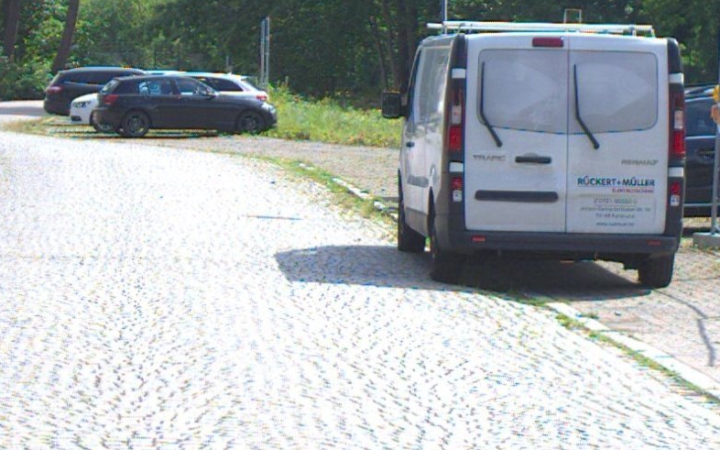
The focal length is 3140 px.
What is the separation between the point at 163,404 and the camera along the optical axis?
14090 mm

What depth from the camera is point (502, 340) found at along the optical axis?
18.2 meters

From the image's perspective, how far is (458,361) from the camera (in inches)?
662

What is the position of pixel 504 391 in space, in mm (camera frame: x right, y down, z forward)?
(704, 811, 15486)

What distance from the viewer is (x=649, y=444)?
541 inches

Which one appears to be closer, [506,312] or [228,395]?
[228,395]

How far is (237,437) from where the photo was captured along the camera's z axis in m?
13.1

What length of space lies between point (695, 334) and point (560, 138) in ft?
12.5

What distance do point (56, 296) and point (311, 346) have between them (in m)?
3.51

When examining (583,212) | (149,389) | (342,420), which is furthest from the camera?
(583,212)

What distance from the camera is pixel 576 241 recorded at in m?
23.5

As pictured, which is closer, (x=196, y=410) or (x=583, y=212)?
(x=196, y=410)

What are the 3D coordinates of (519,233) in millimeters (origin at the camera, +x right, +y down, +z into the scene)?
(1189, 62, 23478)

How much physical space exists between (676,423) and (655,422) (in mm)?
109

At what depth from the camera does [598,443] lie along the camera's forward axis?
13704 millimetres

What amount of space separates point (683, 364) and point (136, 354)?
3.37 m

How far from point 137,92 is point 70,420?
59148 millimetres

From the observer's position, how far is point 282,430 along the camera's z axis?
1331cm

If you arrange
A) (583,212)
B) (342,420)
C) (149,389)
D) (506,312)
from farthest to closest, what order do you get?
(583,212) > (506,312) > (149,389) > (342,420)

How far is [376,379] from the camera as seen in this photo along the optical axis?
51.4 ft

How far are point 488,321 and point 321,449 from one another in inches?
276

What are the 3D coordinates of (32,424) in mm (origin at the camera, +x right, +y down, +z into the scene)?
(-1381, 837, 13228)

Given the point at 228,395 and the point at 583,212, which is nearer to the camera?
the point at 228,395
